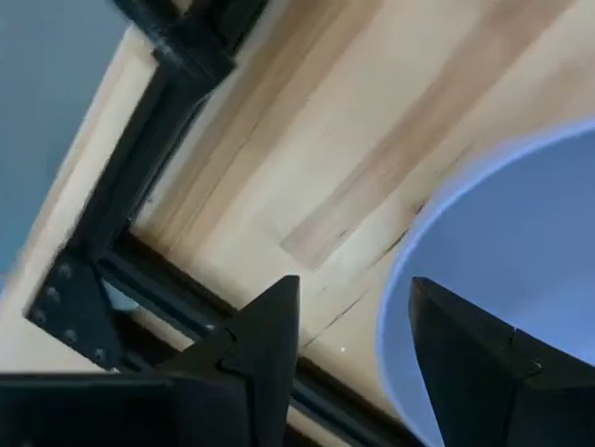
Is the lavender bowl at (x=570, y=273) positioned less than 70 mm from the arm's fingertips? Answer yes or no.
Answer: No.
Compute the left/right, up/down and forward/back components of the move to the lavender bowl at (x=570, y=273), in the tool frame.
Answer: Right: 102 mm / down: 27 mm / forward: 68 mm.
